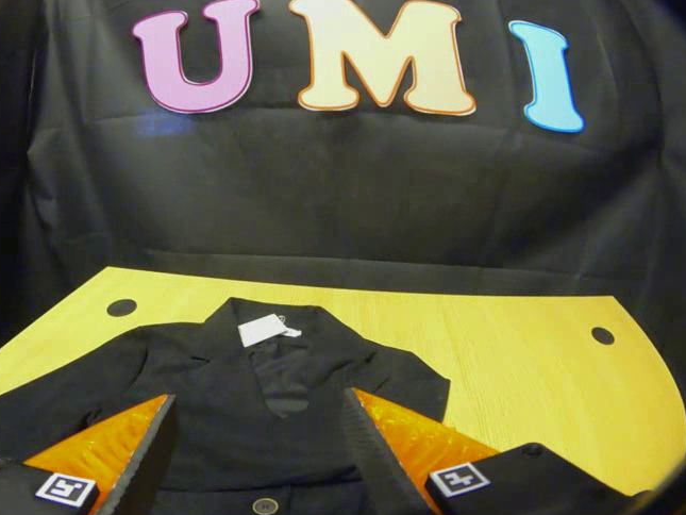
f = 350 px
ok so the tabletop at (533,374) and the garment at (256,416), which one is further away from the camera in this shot the tabletop
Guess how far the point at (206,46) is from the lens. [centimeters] 59.0cm
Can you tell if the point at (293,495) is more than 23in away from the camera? nope
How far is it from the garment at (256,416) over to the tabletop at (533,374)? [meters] 0.372m
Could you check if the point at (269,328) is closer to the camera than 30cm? nope
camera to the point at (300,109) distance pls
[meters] 0.659m
